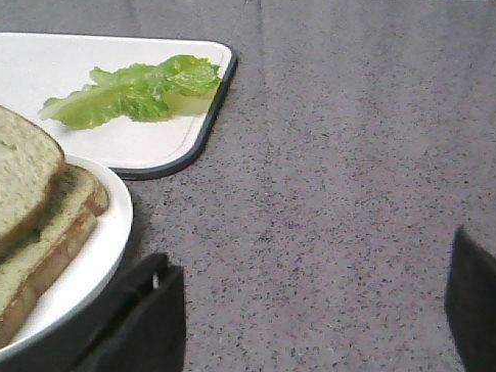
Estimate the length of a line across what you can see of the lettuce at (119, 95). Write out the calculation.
Actual size: about 15.4 cm
Endpoints: (43, 107), (220, 80)
Size in pixels = sqrt((220 - 43)^2 + (107 - 80)^2) = 179 px
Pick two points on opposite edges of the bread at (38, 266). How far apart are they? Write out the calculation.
Actual size: about 3.2 cm
Endpoints: (13, 247), (55, 279)
Size in pixels = sqrt((55 - 13)^2 + (279 - 247)^2) = 53 px
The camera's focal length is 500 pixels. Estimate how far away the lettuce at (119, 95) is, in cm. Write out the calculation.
Distance from the camera = focal length * actual size / size in pixels = 500 * 15.4 / 179 = 43.0 cm
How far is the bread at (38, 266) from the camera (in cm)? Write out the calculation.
Distance from the camera = focal length * actual size / size in pixels = 500 * 3.2 / 53 = 30.2 cm
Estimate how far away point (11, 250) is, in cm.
30.7
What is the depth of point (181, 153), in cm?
41.8
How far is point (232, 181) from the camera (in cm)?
40.3
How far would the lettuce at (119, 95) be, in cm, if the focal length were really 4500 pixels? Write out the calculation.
Distance from the camera = focal length * actual size / size in pixels = 4500 * 15.4 / 179 = 387.2 cm
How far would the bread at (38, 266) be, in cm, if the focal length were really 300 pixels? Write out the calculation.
Distance from the camera = focal length * actual size / size in pixels = 300 * 3.2 / 53 = 18.1 cm
